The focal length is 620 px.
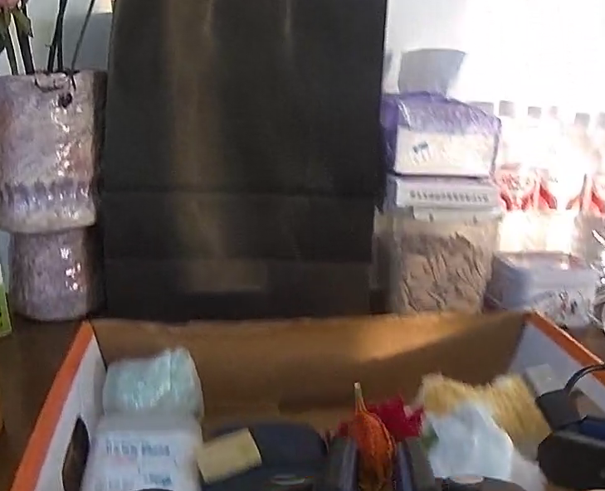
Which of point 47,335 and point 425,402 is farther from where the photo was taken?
point 47,335

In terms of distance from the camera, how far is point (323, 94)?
544 mm

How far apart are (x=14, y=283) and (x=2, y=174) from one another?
11.7cm

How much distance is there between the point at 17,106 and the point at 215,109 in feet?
0.60

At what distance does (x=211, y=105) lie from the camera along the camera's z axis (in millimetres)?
547

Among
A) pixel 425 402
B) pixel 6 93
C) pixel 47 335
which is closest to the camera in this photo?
pixel 425 402

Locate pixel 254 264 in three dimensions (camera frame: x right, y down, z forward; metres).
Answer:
(-0.045, 0.017, 0.578)

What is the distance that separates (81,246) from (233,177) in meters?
0.17

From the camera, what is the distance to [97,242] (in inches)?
23.30

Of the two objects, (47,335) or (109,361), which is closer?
(109,361)

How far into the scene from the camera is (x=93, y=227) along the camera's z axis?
58.4cm

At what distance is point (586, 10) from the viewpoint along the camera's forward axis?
2.108 ft

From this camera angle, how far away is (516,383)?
1.176 feet

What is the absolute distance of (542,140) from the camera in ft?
2.15

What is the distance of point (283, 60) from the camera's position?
21.27 inches

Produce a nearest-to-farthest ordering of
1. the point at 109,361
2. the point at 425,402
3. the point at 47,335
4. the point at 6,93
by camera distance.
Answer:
the point at 425,402 < the point at 109,361 < the point at 6,93 < the point at 47,335

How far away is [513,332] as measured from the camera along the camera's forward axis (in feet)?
1.46

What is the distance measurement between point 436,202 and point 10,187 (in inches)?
15.25

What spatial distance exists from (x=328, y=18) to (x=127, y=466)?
406 mm

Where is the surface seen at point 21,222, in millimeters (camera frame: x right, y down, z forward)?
(-262, -25, 534)

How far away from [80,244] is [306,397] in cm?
28.6

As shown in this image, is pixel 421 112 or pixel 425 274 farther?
pixel 425 274

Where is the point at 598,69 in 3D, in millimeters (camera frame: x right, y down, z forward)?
(347, -219, 662)
